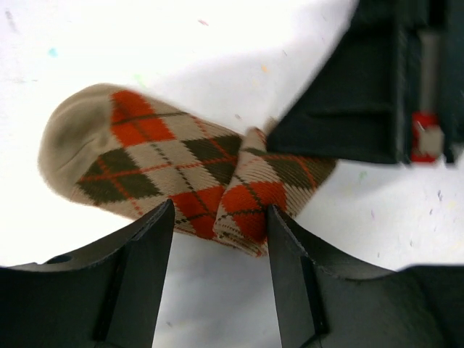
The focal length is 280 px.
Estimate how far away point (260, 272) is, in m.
0.19
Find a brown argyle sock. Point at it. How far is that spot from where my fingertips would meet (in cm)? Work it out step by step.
Where the fingertips would meet: pixel (219, 209), depth ≈ 14.9 cm
Brown argyle sock: pixel (121, 152), depth ≈ 17.5 cm
Forward = object depth - fingertip depth = 17.5 - 14.9 = 2.6 cm
Right of the fingertips ≈ -6.2 cm
Down from the fingertips ≈ -3.2 cm
Straight-line distance = √(forward² + right² + down²) = √(2.6² + (-6.2)² + (-3.2)²) = 7.4 cm
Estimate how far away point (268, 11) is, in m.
0.22
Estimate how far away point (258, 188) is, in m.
0.16
